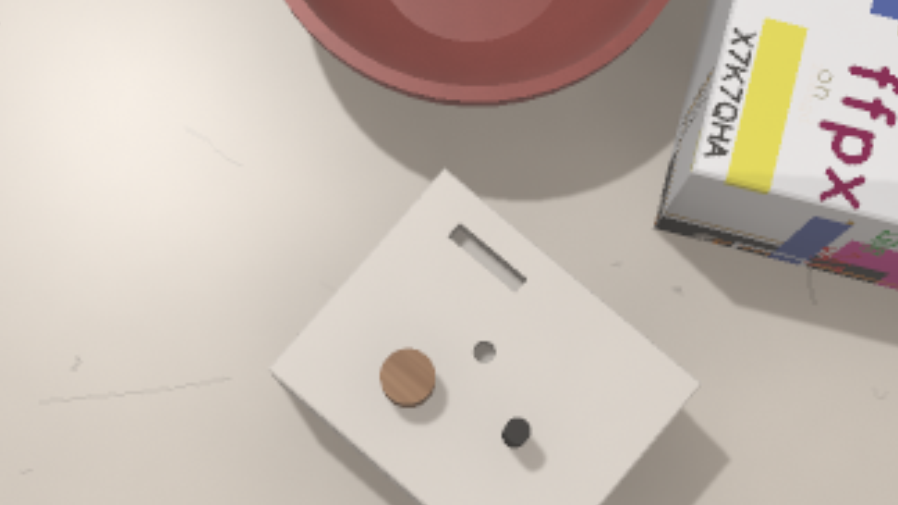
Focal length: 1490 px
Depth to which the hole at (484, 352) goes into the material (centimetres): 0.6
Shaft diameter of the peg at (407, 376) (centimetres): 1.2
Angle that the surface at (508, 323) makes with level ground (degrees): 0
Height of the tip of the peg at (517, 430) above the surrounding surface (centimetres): 1.2
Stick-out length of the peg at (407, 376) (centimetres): 0.9
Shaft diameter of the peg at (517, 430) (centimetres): 0.6
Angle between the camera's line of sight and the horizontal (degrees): 78
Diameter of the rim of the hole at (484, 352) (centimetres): 0.5
